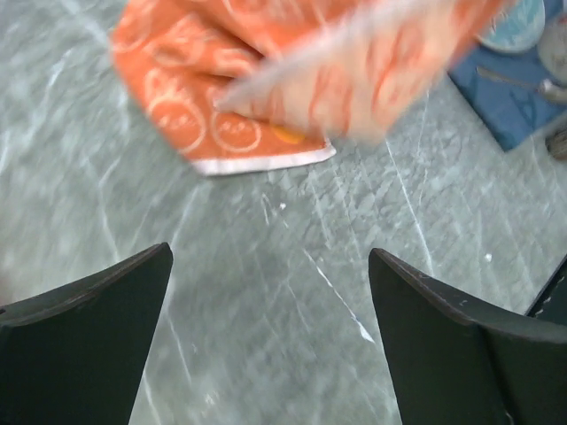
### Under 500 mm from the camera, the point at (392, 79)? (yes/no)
yes

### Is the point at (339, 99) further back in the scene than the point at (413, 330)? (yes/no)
yes

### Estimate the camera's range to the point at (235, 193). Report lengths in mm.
312 mm

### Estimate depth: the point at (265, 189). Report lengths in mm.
322 mm

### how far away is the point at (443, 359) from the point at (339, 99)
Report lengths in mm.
222 mm

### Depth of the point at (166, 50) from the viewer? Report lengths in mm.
292 mm

